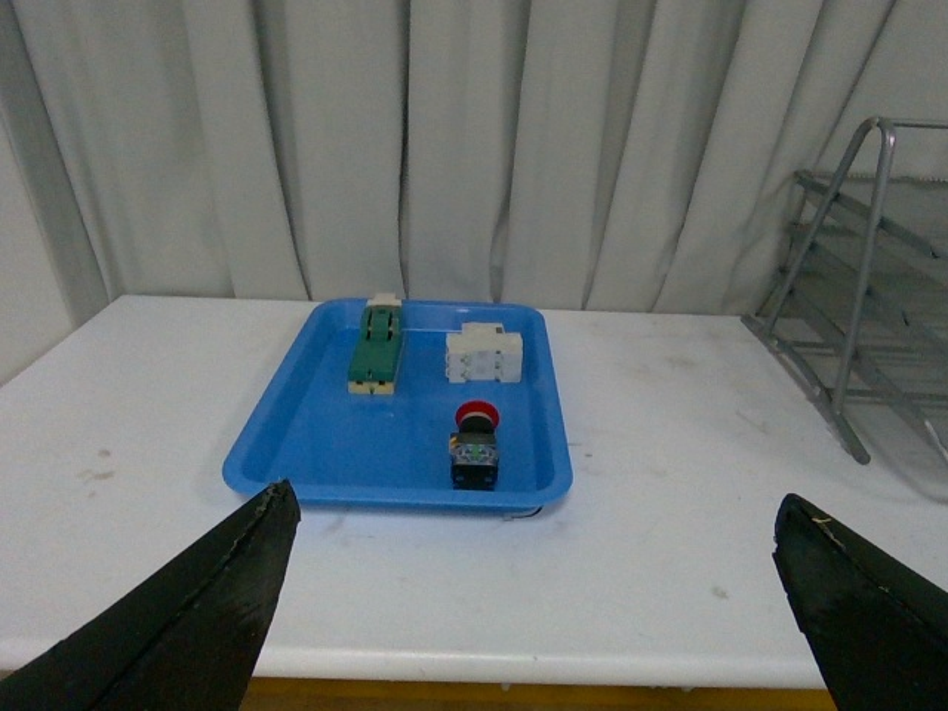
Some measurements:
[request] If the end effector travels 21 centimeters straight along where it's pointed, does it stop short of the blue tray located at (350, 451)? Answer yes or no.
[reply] Yes
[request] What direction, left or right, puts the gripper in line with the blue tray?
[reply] Left
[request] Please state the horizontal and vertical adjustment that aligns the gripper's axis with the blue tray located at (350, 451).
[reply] 11.4 centimeters to the left and 24.8 centimeters down
